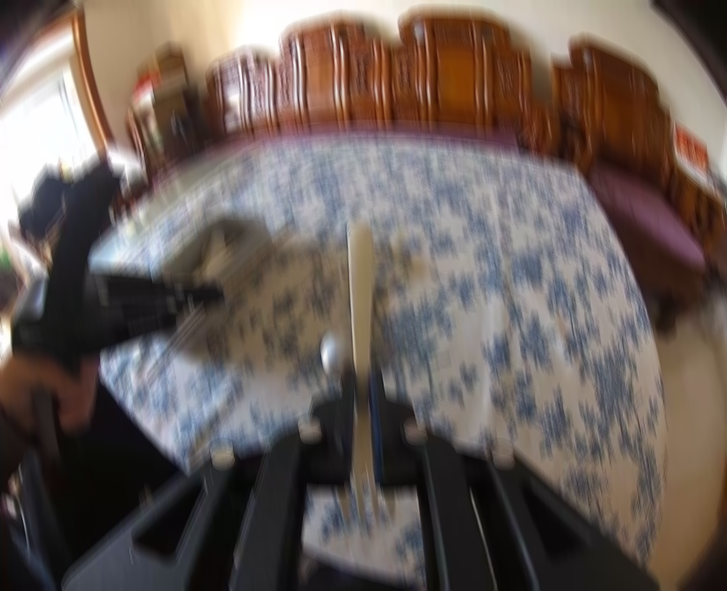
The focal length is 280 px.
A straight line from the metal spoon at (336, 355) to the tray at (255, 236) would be 7.6 inches long.
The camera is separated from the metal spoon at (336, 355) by 9.8 inches.
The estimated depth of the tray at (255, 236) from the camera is 13.0 inches.
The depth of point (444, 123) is 41.7 inches.
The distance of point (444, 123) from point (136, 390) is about 55.7 inches.
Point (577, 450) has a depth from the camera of 6.3 inches.
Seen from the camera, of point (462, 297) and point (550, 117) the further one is point (550, 117).
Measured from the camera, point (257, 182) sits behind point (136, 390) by 13.0 inches.
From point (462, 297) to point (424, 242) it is 4.0 inches.
